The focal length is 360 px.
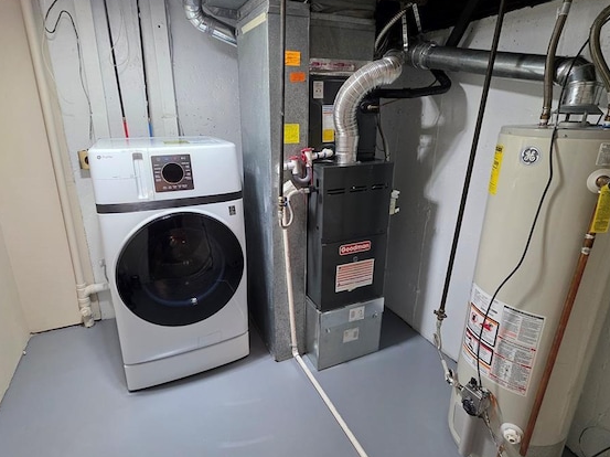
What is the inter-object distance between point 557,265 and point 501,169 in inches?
13.1

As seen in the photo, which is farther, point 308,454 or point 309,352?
point 309,352

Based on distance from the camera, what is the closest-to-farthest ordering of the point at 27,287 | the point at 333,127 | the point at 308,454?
the point at 308,454 < the point at 333,127 < the point at 27,287

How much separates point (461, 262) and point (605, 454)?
89cm

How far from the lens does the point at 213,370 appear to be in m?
1.90

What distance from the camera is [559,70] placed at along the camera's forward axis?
113 cm

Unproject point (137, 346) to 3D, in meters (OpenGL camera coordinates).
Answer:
(-0.78, -0.55, -1.65)

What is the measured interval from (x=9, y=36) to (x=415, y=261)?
246cm

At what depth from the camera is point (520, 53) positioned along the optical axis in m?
1.34

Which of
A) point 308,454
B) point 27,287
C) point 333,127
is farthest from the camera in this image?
point 27,287

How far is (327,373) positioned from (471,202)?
1138 mm

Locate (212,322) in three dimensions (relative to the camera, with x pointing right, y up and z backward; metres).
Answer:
(-0.46, -0.47, -1.78)

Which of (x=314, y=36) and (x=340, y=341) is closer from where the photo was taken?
(x=314, y=36)

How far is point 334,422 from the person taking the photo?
1603 millimetres

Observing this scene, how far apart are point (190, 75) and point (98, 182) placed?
99cm

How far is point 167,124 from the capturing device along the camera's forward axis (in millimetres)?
2085

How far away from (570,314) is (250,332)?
164 centimetres

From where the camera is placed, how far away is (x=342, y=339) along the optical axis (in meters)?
1.91

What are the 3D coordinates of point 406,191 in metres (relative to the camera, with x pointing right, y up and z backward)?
(0.61, 0.23, -2.18)

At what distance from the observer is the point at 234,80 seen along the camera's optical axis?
2.15m

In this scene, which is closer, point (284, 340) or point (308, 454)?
point (308, 454)

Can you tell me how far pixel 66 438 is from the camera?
1.50 metres

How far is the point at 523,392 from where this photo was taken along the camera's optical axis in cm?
124
